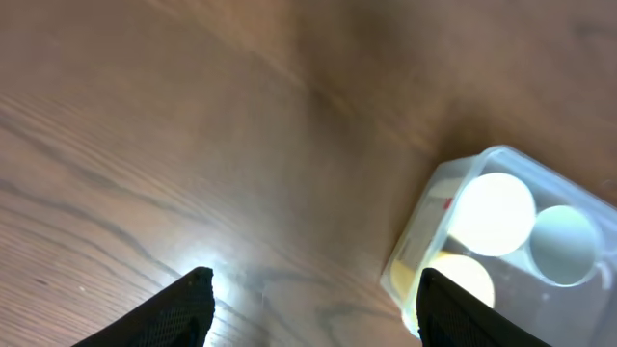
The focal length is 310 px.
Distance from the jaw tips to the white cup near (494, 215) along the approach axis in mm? 170
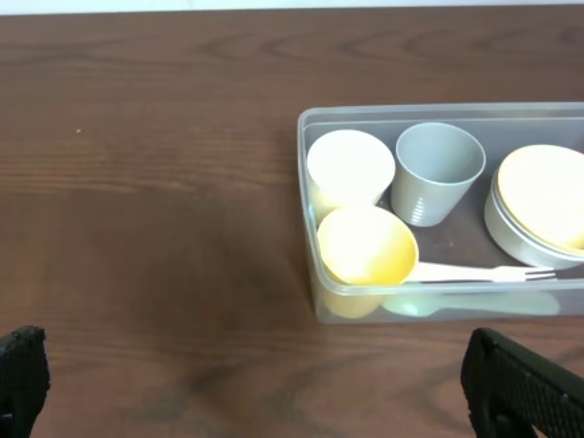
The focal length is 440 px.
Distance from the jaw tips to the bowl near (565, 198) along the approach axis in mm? 299
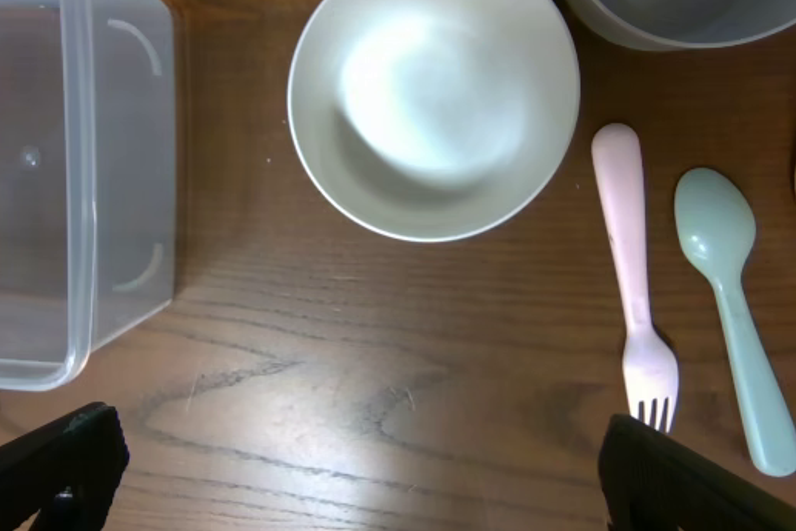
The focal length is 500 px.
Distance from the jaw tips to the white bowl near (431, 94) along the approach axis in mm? 189
